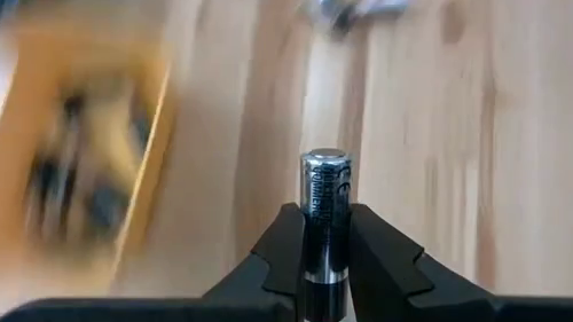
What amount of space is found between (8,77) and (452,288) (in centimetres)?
32.0

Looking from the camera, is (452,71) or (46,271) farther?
(452,71)

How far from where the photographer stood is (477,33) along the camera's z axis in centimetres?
27.9

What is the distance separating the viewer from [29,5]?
27.7cm

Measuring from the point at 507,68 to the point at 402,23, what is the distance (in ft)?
0.283

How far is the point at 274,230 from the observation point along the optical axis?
0.281 feet

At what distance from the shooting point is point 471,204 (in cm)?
26.2

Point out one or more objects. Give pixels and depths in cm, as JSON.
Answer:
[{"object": "dark silvery battery", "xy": [326, 197], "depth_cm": 9.1}]

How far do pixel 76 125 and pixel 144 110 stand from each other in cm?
4.8

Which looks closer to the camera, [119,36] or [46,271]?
[46,271]

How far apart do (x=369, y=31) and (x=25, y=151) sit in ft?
0.840

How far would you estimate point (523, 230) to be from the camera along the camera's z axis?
0.260 m

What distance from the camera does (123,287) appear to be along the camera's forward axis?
252mm

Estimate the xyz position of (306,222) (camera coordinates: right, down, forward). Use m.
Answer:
(0.005, 0.015, 0.093)

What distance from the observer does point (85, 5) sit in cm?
27.8

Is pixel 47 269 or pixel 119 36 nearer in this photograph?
pixel 47 269

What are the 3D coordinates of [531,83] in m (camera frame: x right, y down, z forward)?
(0.186, -0.059, 0.274)

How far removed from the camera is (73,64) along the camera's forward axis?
0.882 feet
